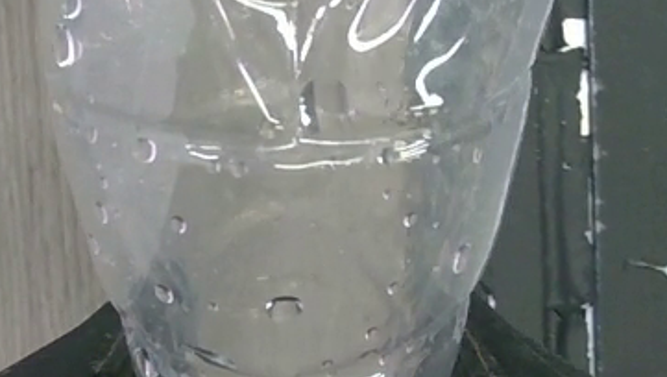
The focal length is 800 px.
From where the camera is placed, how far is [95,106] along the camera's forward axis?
0.241ft

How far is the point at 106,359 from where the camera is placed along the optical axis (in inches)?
3.73

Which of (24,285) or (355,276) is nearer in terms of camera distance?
(355,276)

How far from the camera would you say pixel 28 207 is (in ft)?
0.94

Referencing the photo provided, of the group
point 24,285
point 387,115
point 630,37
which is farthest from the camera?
point 630,37

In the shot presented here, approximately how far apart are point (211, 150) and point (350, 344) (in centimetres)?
2.5

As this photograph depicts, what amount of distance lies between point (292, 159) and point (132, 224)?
17 millimetres

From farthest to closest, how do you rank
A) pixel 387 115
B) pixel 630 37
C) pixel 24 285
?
pixel 630 37
pixel 24 285
pixel 387 115

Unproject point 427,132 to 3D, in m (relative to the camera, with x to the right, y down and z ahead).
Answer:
(0.009, -0.005, 0.073)

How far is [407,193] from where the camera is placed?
75 mm

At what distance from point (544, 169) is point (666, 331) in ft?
0.27

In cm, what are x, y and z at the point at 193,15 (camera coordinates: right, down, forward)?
(-1.2, -1.5, 6.8)

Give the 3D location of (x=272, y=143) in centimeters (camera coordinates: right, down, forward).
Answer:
(-0.5, -0.4, 7.0)

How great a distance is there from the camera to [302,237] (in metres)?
0.07

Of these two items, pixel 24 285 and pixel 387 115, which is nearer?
pixel 387 115

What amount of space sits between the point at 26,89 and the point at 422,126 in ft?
0.80

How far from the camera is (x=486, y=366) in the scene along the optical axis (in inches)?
3.70

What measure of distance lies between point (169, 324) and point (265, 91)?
0.088ft

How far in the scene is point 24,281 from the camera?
288 millimetres

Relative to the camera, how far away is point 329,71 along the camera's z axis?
0.224 ft

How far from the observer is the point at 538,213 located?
30.9 cm

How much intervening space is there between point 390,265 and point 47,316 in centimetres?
24.2
